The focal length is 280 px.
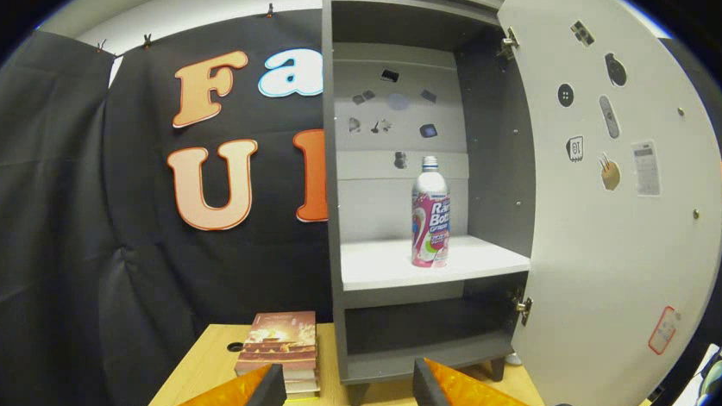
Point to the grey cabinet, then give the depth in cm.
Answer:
[486, 144], 62.2 cm

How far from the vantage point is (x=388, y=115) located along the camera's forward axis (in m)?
0.706

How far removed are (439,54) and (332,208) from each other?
0.692 meters

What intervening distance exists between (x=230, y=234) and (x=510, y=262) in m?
0.819

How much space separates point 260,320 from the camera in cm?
66.0

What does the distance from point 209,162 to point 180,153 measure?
0.129 m

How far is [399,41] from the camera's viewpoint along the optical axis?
2.219ft

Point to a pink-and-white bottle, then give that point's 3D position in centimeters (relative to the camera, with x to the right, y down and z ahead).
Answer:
(430, 213), at (11.4, 1.7, 44.4)

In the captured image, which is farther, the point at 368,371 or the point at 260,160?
the point at 260,160

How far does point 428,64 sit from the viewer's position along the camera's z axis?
0.712 meters

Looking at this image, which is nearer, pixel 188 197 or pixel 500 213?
pixel 500 213

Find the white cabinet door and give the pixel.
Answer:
[615,273]

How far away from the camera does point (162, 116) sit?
79.3 cm

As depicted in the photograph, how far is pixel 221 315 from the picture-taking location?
85.2 cm

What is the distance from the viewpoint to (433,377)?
111 millimetres

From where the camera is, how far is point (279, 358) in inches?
18.58

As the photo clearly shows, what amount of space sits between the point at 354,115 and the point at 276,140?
30.5 centimetres

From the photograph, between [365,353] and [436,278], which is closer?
[436,278]

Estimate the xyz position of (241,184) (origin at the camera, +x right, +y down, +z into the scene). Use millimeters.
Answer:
(-387, -78, 846)

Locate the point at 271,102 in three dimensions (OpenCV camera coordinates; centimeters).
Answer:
(-29.9, -40.7, 86.3)
